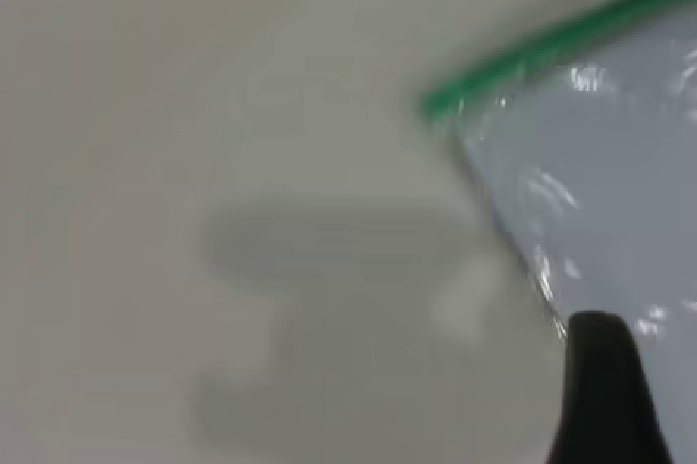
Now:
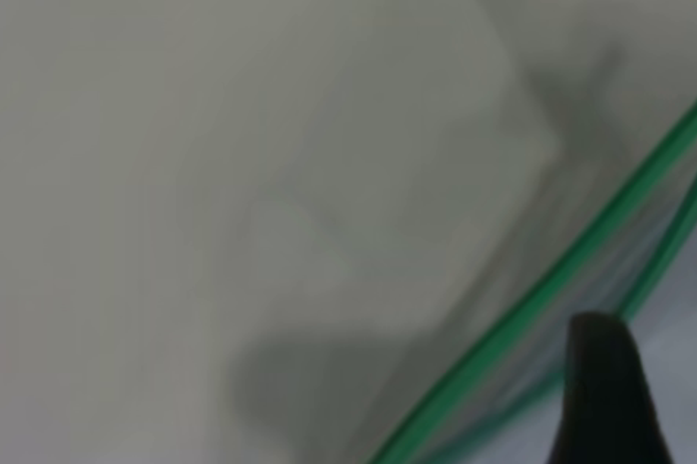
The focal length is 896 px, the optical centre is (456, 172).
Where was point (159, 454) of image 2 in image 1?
[276, 155]
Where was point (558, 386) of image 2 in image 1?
on the gripper
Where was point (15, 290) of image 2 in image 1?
out of view
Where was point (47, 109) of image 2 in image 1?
out of view
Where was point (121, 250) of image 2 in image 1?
out of view
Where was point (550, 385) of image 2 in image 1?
on the gripper
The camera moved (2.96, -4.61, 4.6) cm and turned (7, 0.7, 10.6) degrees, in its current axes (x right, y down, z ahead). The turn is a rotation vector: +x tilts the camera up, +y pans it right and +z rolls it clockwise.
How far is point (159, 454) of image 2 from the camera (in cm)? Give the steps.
In image 1: (276, 155)
Lens distortion: small
Without the rotation = (276, 155) rotated by (-7, -0.7, -10.6) degrees = (273, 299)
Disparity in y = 299 − 454 = -155 px
Pixels from centre = 299 − 172 = 127 px
Depth = (focal length × move down − pixels from centre × move ahead) ÷ disparity = (896 × (-4.61) − 127 × 4.6) ÷ (-155) = (-4130.56 − 584.2) ÷ (-155) = -4714.76 ÷ (-155) = 30.4 cm
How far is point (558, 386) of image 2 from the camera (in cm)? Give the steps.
In image 1: it moves with the camera, so can't triangulate
Depth ≈ 10.4 cm
